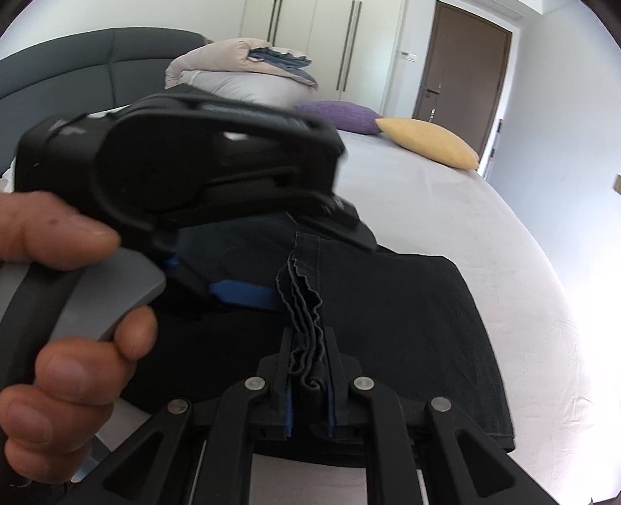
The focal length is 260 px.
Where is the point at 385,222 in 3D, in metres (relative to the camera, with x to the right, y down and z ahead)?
(0.121, -0.049, 0.407)

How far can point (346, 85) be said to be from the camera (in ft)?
7.593

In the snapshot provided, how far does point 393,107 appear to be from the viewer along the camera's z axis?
2342 millimetres

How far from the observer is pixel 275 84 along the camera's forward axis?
3.423 ft

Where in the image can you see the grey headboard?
[56, 75]

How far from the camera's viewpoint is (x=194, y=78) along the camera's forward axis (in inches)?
37.49

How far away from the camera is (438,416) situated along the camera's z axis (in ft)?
0.211

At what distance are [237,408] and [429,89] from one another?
9.875 feet

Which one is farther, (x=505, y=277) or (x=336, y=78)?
(x=336, y=78)

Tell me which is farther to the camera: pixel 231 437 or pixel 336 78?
pixel 336 78

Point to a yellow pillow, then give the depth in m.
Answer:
(430,141), 0.902 m

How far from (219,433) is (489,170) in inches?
117.74

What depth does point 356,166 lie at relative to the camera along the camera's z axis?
640mm

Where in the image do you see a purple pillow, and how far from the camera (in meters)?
[339,115], 1.117 meters

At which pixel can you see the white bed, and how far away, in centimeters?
[430, 212], 47.8 centimeters

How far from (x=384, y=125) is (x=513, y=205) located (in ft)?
5.131

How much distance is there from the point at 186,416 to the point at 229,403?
15 mm

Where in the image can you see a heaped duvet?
(238, 66)

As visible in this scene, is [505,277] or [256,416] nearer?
[256,416]

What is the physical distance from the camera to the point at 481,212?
0.560 meters

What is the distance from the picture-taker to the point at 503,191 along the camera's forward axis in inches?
73.30

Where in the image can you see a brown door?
[463, 62]

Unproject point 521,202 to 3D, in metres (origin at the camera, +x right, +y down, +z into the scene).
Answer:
(1.741, -0.438, 1.582)
